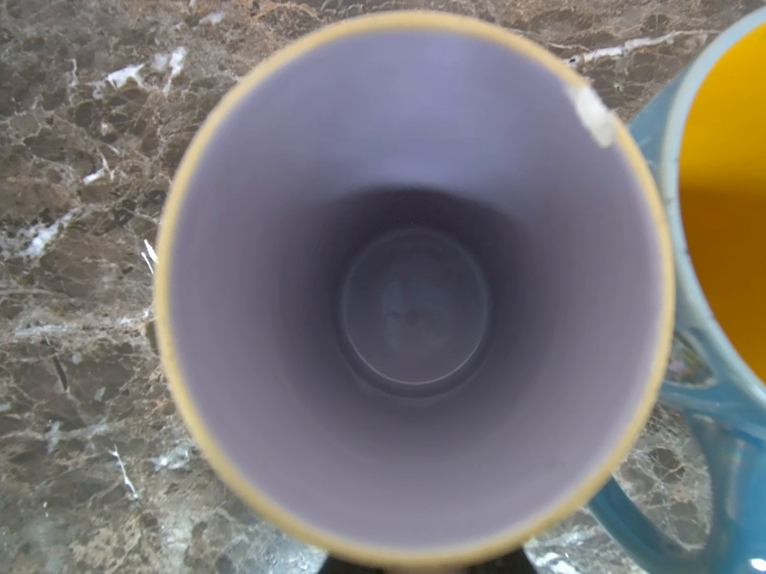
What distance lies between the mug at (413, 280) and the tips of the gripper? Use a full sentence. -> From the fingertips, the distance to the mug at (413, 280) comes to 8.0 cm.
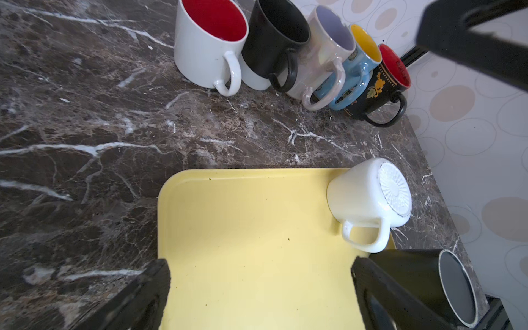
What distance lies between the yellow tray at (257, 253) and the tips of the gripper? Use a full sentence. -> From the fingertips, the distance to the yellow tray at (257, 253) comes to 14.2 cm.
